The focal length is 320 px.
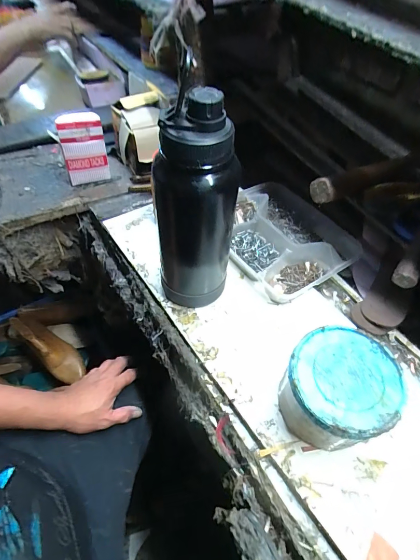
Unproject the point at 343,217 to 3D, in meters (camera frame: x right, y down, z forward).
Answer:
(0.257, -0.121, 0.617)

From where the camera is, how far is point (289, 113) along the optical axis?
0.643 m

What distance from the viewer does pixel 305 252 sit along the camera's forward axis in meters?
0.480

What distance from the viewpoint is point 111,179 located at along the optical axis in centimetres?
63.0

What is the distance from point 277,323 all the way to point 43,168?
21.59 inches

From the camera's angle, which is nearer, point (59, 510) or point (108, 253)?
point (59, 510)

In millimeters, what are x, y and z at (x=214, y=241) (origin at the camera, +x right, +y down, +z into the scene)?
(5, -42, 350)

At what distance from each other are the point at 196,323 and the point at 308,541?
249 millimetres

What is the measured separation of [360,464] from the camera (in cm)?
32.7

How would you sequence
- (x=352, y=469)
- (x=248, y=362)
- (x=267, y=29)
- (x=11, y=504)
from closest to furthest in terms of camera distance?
1. (x=11, y=504)
2. (x=352, y=469)
3. (x=248, y=362)
4. (x=267, y=29)

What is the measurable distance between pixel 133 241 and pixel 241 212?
0.183 metres

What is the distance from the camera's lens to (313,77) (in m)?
0.652

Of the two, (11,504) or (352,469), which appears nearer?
(11,504)

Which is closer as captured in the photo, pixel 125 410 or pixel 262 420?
pixel 262 420

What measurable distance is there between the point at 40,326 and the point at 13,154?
0.432 m

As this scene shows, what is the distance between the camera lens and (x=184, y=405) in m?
0.415

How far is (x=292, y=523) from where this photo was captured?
30.7cm

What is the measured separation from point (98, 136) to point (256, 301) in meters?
0.400

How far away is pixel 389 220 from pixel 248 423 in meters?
0.320

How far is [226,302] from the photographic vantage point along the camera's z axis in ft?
1.457

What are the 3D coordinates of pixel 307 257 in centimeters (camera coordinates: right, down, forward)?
(14.8, -3.3, 48.7)

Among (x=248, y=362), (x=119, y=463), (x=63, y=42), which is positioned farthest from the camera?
(x=63, y=42)

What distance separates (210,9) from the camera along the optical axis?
47.6 cm
